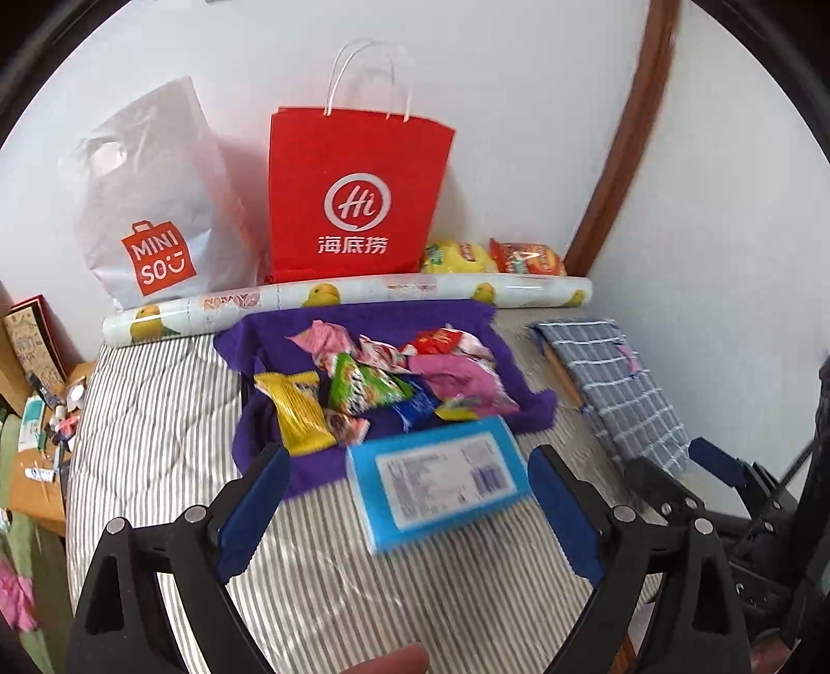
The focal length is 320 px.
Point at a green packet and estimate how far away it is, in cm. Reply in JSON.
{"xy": [361, 389], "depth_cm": 32.2}
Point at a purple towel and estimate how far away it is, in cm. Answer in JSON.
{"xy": [254, 345], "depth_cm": 35.3}
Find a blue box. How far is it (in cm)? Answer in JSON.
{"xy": [416, 485], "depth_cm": 24.6}
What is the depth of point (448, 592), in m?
0.234
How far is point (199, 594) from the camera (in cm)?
4.0
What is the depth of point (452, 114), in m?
0.411
